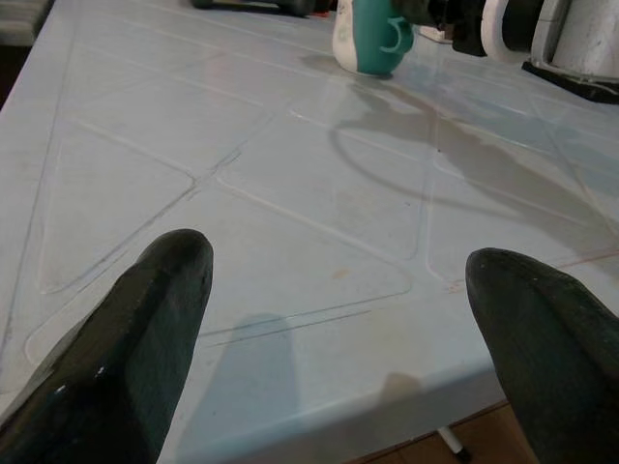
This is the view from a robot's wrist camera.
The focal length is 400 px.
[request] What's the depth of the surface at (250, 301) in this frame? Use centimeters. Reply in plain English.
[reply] The surface at (250, 301) has a depth from the camera of 14.3 centimeters.
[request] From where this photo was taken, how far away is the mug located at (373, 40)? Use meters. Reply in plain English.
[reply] Relative to the camera, the mug located at (373, 40) sits at a depth of 0.369 meters.
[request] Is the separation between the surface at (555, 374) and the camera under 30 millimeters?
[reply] no
